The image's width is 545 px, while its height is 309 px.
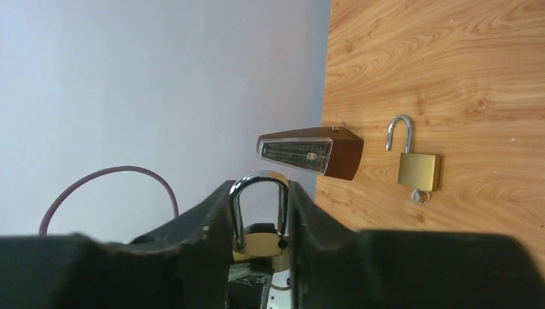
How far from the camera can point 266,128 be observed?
2.441 feet

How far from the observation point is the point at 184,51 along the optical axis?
0.67 metres

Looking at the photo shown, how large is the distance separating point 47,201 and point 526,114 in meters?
0.85

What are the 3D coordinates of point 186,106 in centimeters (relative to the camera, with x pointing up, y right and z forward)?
(11.5, -20.6, 68.2)

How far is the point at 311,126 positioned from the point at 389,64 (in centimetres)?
31.7

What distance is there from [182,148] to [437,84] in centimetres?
55.3

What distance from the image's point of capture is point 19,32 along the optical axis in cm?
57.2

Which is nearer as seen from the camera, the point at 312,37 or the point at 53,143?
the point at 53,143

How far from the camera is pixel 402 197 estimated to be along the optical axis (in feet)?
1.46

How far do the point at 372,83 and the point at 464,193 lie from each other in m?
0.27

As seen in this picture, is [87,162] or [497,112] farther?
[87,162]

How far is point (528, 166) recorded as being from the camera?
0.926 ft

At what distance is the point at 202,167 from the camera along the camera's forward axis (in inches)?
27.78

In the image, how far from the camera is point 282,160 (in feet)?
1.80

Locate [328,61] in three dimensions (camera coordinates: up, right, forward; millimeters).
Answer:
(234, 151, 705)

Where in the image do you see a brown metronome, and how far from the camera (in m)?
[309,150], 0.546 m

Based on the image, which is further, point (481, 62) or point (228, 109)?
point (228, 109)

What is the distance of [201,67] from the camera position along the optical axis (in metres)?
0.68
